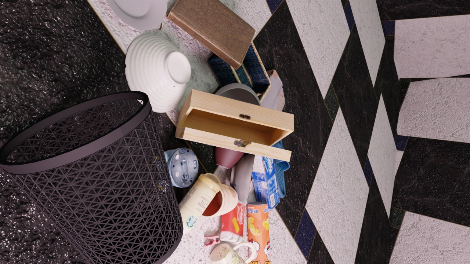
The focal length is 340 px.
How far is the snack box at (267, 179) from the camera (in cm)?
101.8
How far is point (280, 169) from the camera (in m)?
1.08
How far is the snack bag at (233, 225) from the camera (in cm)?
90.5
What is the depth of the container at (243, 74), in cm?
96.7
